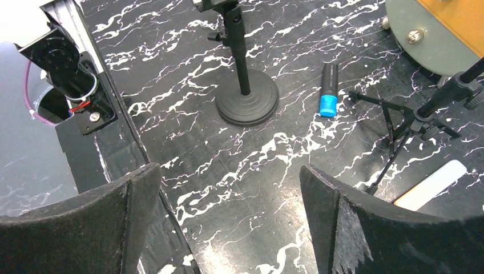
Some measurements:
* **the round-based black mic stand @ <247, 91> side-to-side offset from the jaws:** 2.0 centimetres right.
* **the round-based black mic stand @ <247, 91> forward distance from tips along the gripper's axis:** 24.1 centimetres.
